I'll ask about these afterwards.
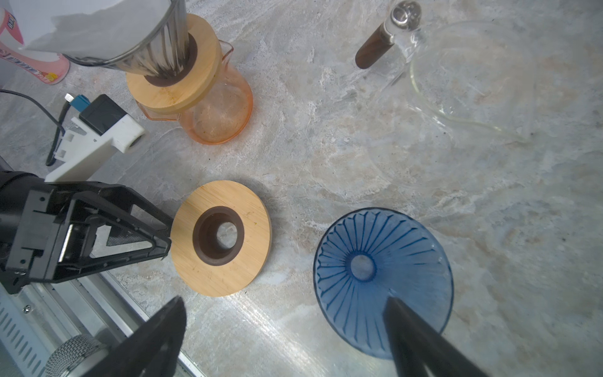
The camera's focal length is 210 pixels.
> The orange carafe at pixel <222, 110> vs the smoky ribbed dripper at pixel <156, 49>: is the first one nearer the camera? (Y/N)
N
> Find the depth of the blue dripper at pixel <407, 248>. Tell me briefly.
About 171 mm from the camera.
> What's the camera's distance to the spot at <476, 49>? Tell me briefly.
255 mm, roughly.
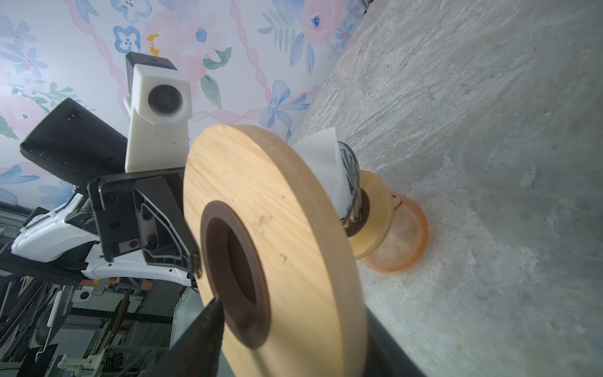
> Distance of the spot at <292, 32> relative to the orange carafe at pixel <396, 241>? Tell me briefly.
About 609 mm apart.
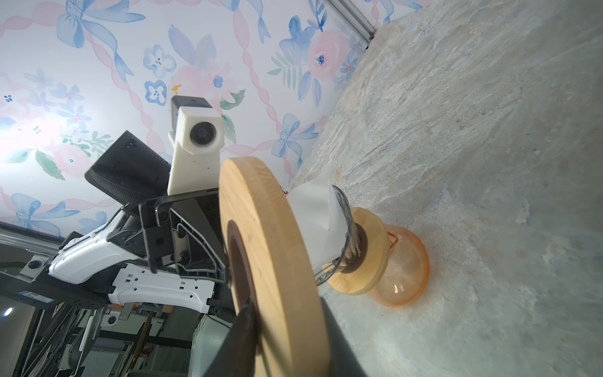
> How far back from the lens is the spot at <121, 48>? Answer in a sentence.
Its depth is about 527 mm.
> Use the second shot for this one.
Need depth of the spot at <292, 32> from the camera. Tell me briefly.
618 mm from the camera.
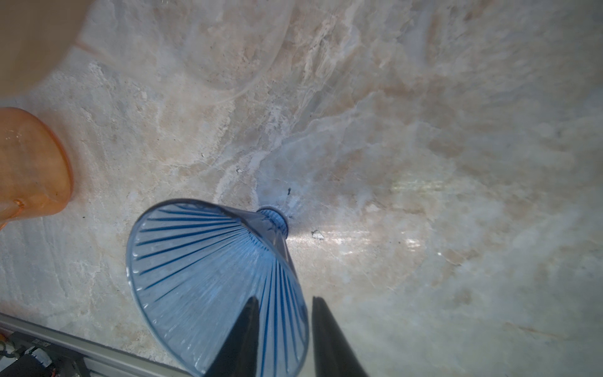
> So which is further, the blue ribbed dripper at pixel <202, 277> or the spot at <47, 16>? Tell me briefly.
the spot at <47, 16>
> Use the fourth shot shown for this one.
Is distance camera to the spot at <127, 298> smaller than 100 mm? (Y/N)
N
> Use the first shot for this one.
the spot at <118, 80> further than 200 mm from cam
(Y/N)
Y
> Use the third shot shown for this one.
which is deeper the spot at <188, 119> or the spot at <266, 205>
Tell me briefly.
Probably the spot at <188, 119>.
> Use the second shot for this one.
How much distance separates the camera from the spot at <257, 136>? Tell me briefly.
Depth: 65 mm.
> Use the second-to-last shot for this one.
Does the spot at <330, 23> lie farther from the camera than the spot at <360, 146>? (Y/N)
Y
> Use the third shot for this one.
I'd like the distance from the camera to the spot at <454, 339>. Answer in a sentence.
It's roughly 223 mm from the lens.
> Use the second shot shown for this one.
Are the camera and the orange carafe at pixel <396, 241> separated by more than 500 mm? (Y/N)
N
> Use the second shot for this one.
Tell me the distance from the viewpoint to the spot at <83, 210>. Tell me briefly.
Roughly 274 mm.
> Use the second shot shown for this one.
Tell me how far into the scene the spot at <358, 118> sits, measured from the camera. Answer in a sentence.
It's about 445 mm away.
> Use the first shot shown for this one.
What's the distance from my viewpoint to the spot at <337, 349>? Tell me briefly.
About 216 mm.
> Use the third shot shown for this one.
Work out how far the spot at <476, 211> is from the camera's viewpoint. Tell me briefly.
About 250 mm.
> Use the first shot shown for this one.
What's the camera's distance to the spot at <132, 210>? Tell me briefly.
Approximately 292 mm.
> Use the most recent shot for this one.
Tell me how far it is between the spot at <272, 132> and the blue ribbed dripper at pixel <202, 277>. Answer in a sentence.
I'd say 99 mm.
